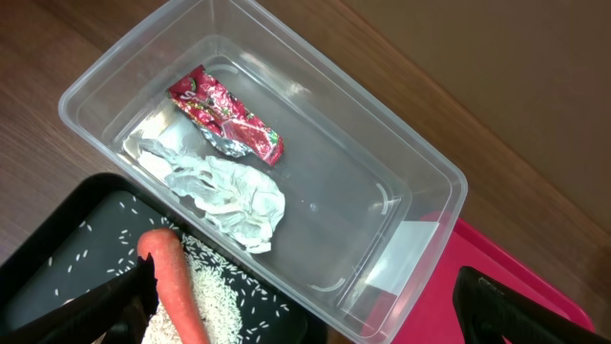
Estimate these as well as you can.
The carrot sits 23.3 cm from the gripper's fingertips.
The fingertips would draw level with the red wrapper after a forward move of 26.8 cm.
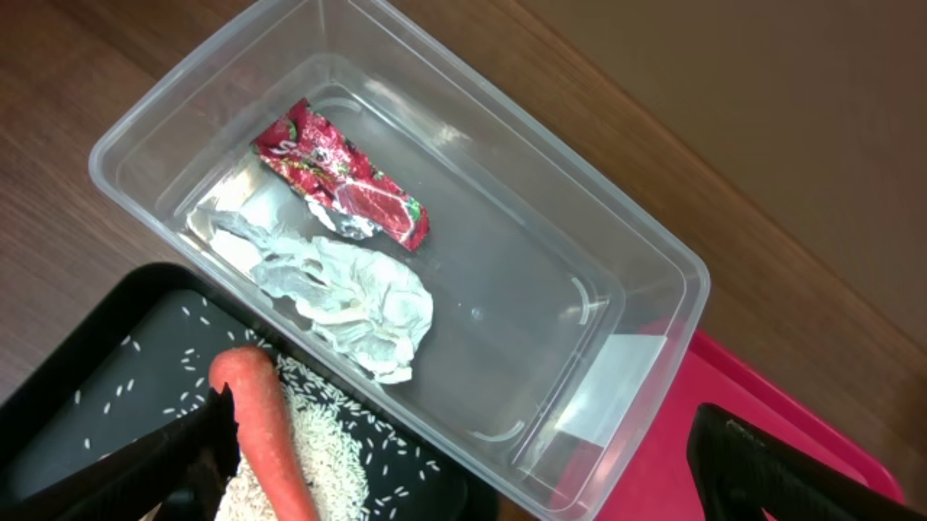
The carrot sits 23.2 cm from the gripper's fingertips.
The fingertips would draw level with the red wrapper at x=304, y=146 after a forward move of 27.5 cm.
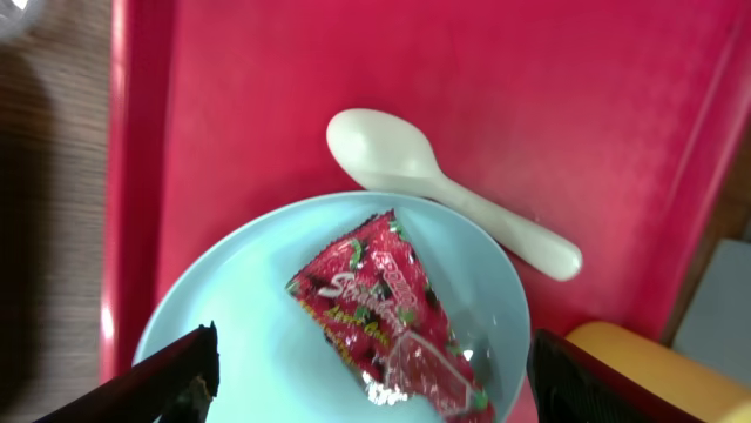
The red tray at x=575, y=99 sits 16.8 cm from the gripper's fingertips.
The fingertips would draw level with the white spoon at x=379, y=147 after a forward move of 8.9 cm.
